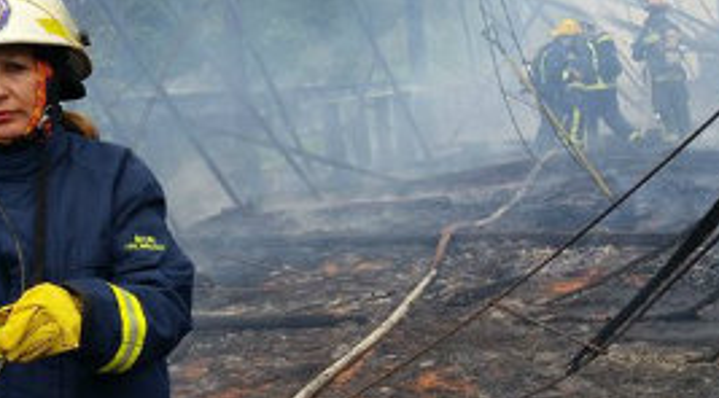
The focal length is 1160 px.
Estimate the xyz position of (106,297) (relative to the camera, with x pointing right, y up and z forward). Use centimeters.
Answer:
(-48, -18, 217)

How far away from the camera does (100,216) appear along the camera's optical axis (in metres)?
2.44

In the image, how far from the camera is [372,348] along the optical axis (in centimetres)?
735

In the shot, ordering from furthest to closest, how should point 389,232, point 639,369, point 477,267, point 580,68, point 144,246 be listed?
point 580,68
point 389,232
point 477,267
point 639,369
point 144,246

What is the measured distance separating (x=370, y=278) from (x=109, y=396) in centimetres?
731

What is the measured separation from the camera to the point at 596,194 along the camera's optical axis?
1265cm

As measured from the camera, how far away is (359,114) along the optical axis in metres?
18.9

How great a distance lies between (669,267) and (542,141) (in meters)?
12.7

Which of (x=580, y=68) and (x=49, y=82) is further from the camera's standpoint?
(x=580, y=68)

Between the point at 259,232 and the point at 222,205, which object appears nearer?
the point at 259,232

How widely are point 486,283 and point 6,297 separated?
22.1 feet

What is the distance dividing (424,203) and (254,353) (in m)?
6.06

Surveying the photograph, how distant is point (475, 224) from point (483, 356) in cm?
455

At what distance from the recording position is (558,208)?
1208 centimetres

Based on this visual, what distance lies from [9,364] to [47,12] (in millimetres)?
778

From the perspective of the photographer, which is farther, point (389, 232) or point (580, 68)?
point (580, 68)

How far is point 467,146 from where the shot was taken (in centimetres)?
2083

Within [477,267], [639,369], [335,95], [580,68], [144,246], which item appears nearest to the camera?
[144,246]

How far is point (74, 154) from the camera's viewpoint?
255 cm

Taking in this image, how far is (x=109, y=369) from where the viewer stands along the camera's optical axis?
221cm

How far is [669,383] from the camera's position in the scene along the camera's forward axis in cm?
626

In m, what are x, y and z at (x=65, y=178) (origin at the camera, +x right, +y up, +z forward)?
(-0.64, 0.04, 2.49)

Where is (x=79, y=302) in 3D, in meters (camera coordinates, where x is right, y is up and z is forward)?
(-0.52, -0.19, 2.12)
